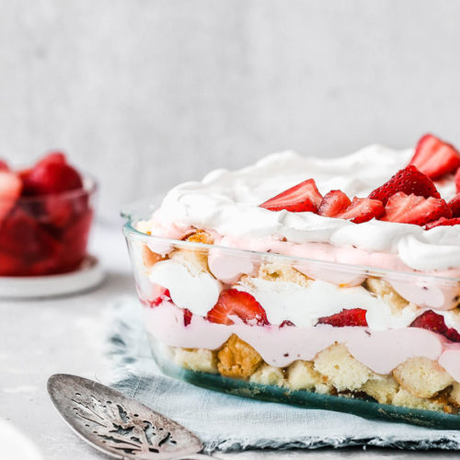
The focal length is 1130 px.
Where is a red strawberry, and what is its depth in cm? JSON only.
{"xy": [406, 185], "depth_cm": 51.1}
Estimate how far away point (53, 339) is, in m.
0.59
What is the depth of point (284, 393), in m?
0.50
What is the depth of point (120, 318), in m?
0.62
